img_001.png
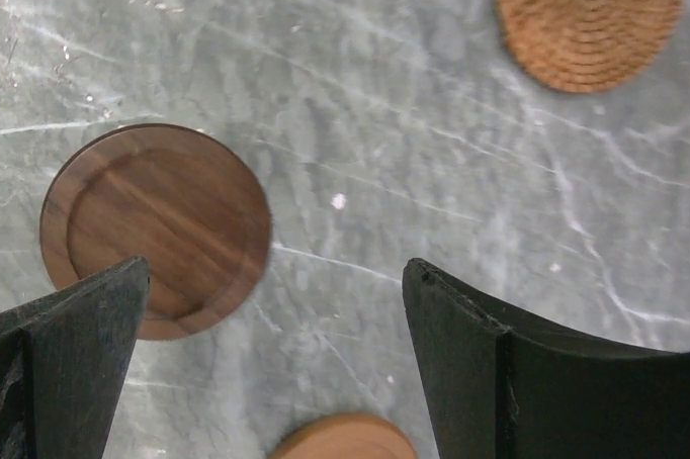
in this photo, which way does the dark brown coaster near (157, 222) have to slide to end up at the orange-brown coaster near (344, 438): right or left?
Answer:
Right
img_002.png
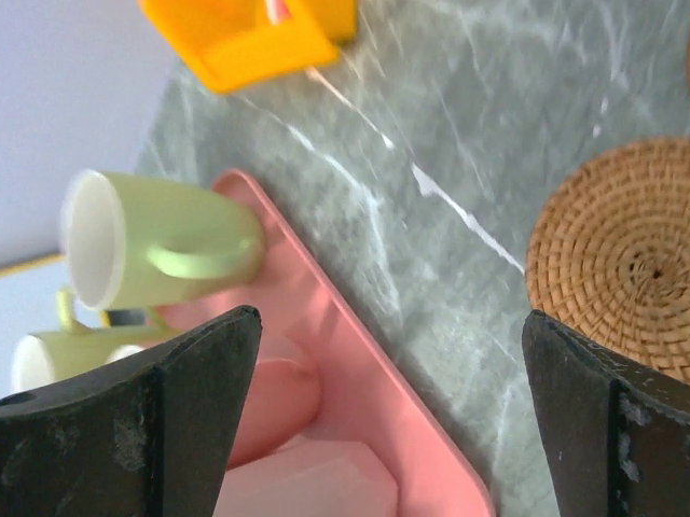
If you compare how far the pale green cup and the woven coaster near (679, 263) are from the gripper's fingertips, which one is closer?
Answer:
The woven coaster
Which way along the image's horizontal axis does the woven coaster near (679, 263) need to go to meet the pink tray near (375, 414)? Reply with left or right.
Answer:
Left
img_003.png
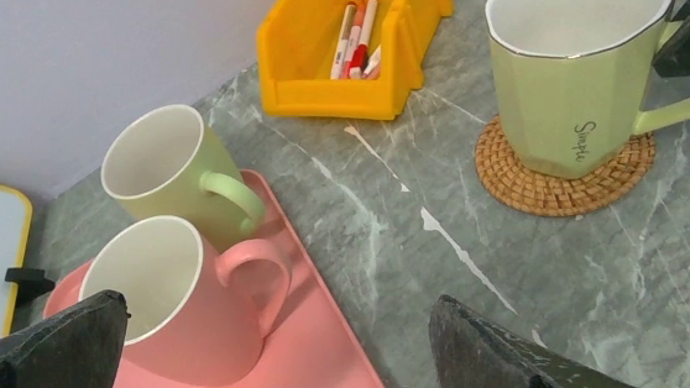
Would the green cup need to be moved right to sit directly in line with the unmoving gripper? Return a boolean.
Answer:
True
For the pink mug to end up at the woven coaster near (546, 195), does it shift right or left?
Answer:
Right
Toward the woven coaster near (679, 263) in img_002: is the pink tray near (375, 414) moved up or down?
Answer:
Up
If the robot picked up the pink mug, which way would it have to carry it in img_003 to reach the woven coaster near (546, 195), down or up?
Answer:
Up
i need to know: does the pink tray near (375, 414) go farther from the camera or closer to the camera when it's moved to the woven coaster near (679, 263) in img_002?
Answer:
Closer
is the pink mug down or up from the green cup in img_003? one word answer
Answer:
Down
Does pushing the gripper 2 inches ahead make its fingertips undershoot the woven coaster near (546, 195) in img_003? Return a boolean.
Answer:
True
